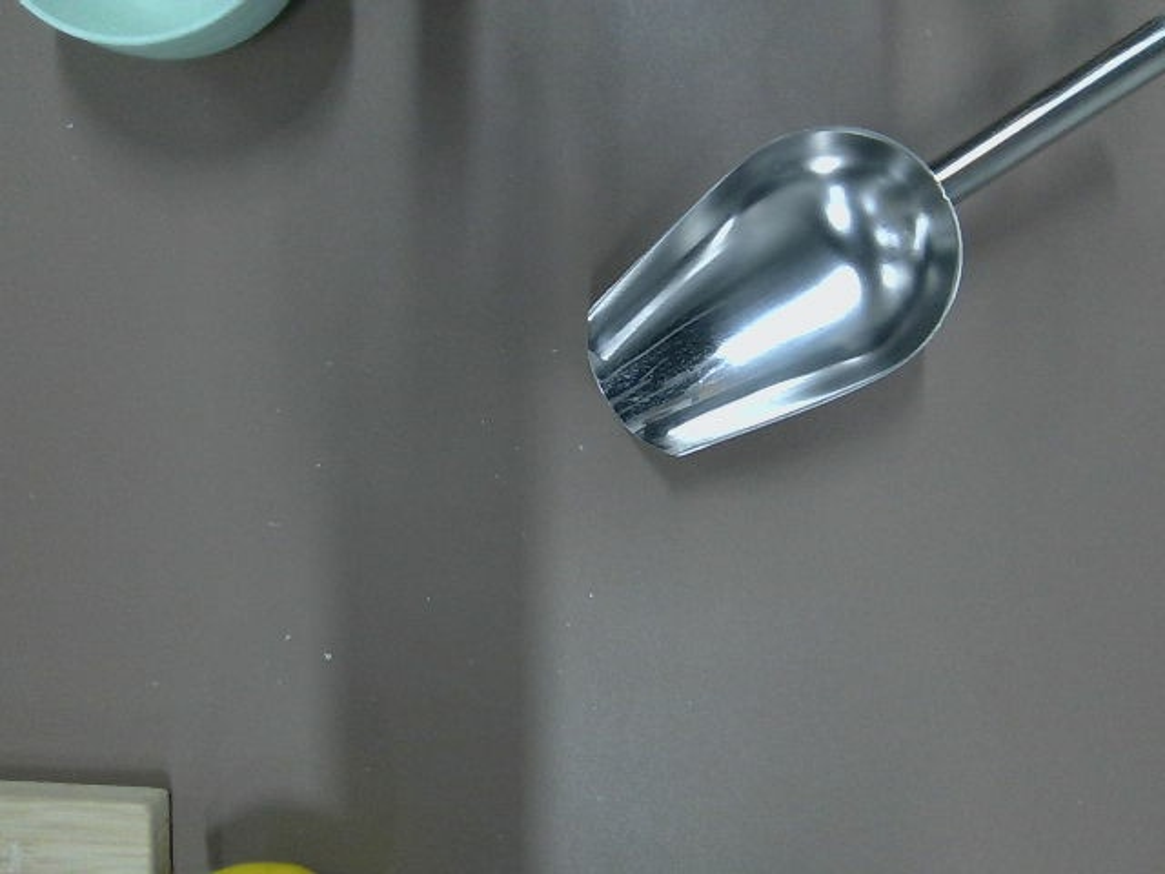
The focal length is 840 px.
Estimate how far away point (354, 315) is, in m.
0.363
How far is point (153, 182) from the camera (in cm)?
36.9
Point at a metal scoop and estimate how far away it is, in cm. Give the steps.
Pixel: (807, 277)
Edges: (850, 129), (936, 329)
Size in pixels = √((936 - 850)² + (329 - 129)²) = 218 px
Physical size ≈ 8.0 cm
Distance from the camera = focal length × physical size / size in pixels = 840 × 8.0 / 218 = 30.8 cm
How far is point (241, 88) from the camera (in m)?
0.366
